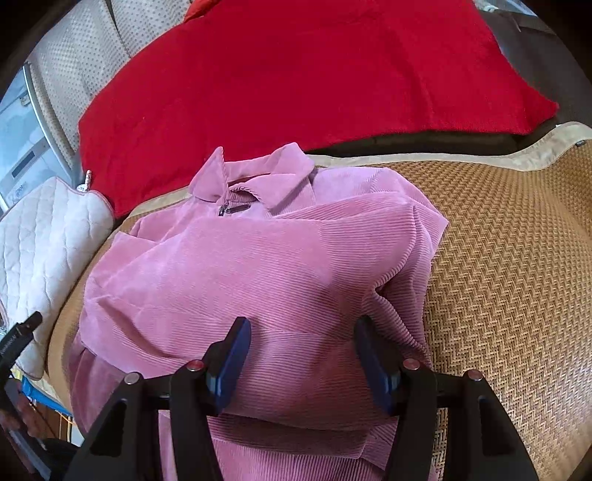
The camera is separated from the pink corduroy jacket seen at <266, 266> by 13.1 cm.
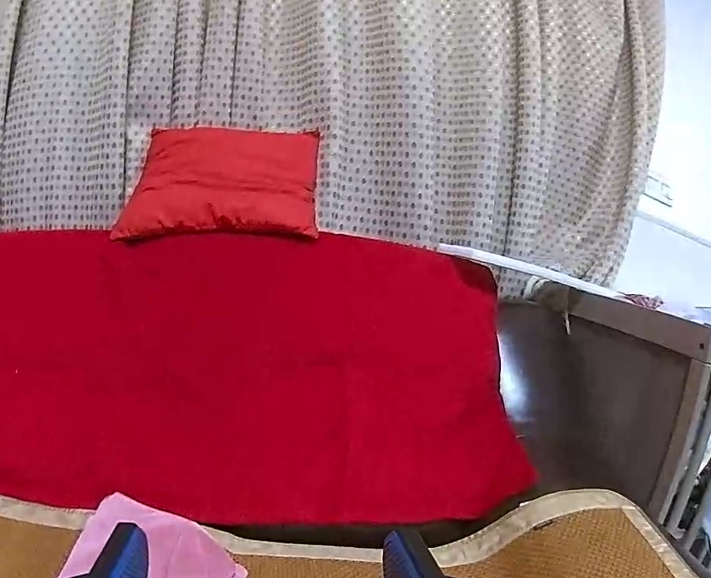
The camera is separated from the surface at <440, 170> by 118.3 cm.
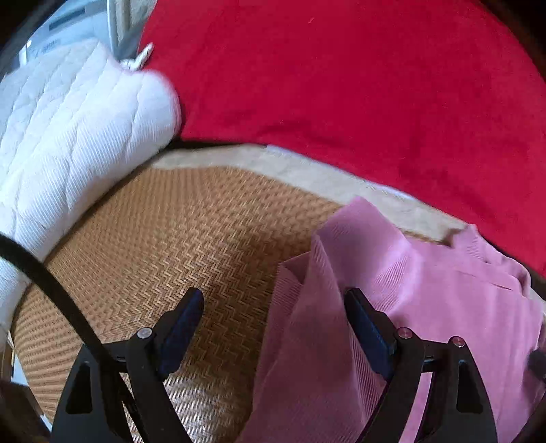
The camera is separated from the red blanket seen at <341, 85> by 17.9 cm.
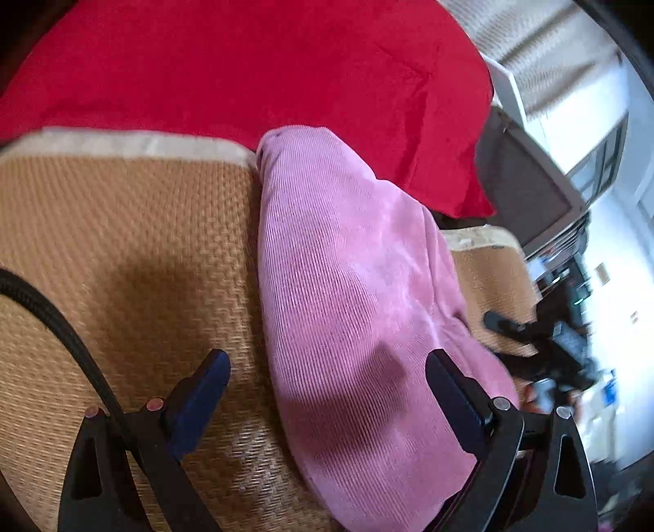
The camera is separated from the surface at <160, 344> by 12.9 cm.
